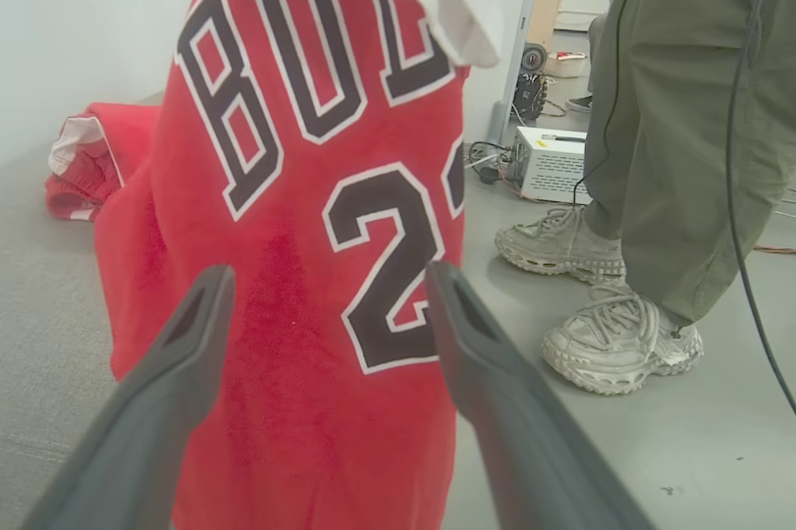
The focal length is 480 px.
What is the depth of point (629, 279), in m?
0.689
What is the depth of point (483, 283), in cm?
96.2
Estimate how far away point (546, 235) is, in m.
0.989
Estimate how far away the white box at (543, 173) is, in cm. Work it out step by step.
Physical size ≈ 19.3 cm
Endpoints: (541, 200), (548, 128)
Size in pixels = √((548 − 541)² + (200 − 128)²) = 72 px
Distance = focal length × physical size ÷ size in pixels = 480 × 19.3 ÷ 72 = 128.7 cm
